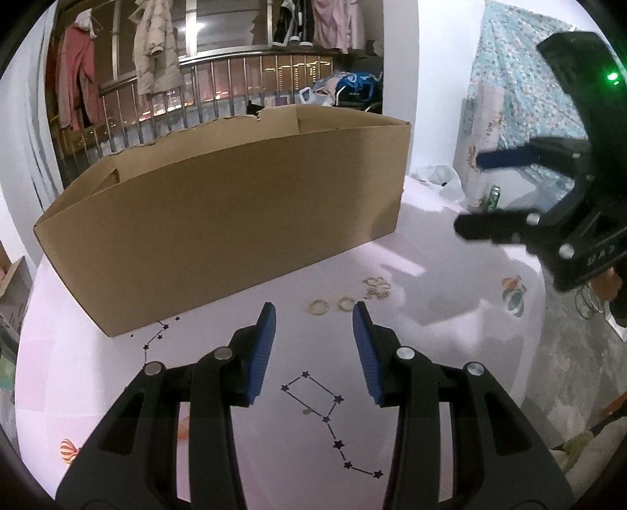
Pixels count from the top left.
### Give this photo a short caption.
Cardboard box and small rings on a star-patterned table

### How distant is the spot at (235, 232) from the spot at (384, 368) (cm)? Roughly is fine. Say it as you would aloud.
Twelve centimetres

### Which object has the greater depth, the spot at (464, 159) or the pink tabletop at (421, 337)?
The spot at (464, 159)

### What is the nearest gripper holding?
Nothing

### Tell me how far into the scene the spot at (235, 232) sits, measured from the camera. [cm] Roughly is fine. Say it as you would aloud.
Fifteen centimetres

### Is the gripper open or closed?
Open

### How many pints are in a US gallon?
8 pints

